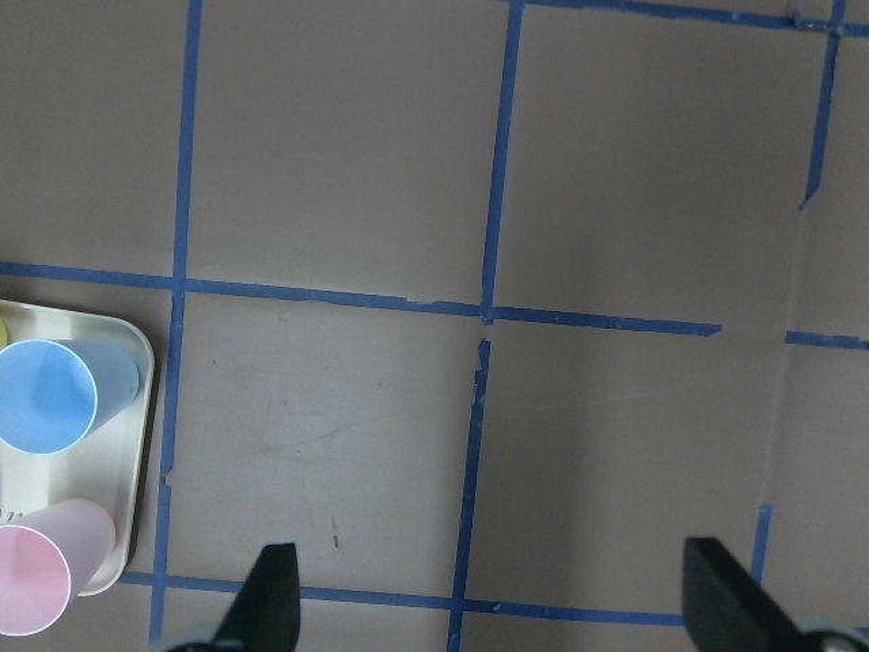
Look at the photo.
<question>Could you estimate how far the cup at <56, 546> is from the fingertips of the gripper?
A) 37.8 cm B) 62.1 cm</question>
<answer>A)</answer>
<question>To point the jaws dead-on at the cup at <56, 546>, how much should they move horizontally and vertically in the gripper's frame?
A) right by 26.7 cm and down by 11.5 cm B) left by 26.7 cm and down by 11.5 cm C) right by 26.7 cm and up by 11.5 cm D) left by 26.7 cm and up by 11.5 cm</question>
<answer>B)</answer>
